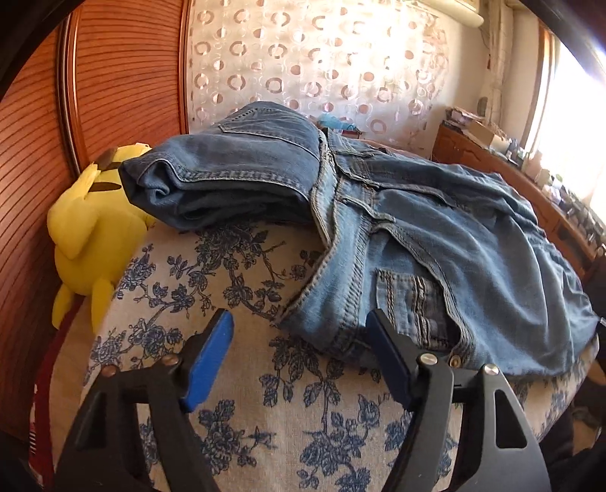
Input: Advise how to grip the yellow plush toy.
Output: Squeeze gently around its soft body.
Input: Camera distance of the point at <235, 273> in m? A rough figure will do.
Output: 0.16 m.
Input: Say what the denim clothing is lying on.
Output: The denim clothing is lying on a surface covered with floral-patterned fabric.
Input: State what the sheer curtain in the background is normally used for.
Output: It is normally used to cover a window and soften the light coming in.
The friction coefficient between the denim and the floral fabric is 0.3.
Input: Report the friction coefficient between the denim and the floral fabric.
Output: The friction coefficient between the denim and the floral fabric is 0.3.
